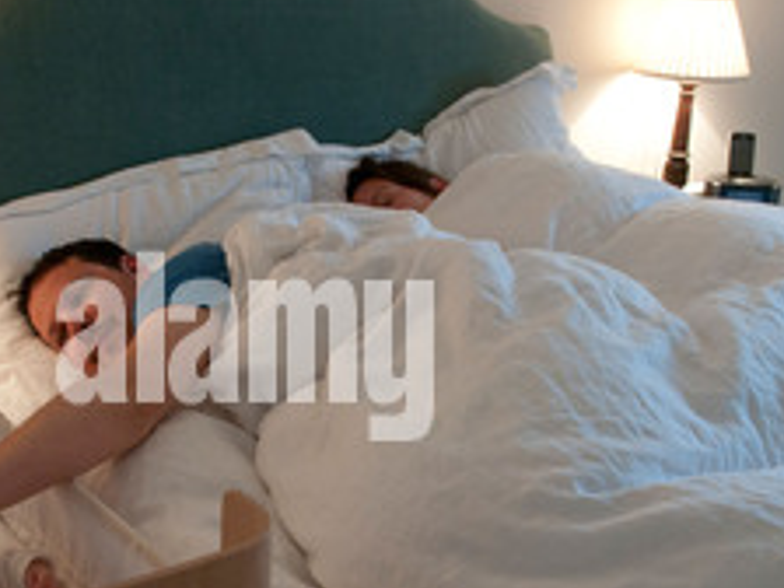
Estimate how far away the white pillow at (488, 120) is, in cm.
229.1
